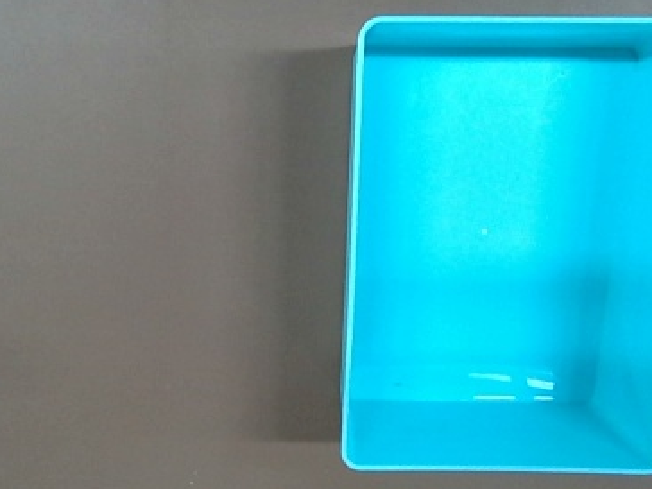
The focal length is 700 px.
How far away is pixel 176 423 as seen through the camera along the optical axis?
1.987 feet

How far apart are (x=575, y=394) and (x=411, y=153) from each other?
25.8 cm

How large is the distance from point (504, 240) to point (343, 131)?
0.531 ft

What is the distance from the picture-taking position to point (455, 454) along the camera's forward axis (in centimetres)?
53.1

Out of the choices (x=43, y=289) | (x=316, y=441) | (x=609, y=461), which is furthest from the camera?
(x=316, y=441)

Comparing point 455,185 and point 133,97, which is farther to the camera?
point 455,185

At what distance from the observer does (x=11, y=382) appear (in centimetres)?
58.6

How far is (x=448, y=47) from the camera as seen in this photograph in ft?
1.828

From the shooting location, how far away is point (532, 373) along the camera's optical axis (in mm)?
619

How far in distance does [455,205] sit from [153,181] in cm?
24.9

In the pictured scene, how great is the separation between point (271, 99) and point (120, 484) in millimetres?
371

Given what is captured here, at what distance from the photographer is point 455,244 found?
592 millimetres

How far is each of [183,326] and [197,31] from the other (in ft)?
0.802

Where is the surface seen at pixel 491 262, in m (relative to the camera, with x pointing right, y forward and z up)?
(0.136, 0.597, -0.015)

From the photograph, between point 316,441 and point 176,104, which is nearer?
point 176,104

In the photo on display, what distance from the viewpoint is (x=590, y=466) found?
20.68 inches

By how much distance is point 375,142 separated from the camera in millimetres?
569

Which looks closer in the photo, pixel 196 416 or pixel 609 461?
pixel 609 461

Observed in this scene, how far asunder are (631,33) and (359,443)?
349 mm

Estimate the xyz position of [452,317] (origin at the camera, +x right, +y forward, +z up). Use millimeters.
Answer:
(106, 604, -63)

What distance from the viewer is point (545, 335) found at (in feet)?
2.011

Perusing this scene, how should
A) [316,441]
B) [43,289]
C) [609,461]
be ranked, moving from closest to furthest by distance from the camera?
[609,461] → [43,289] → [316,441]

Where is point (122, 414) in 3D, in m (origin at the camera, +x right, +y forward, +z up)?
(-0.182, 0.600, -0.152)
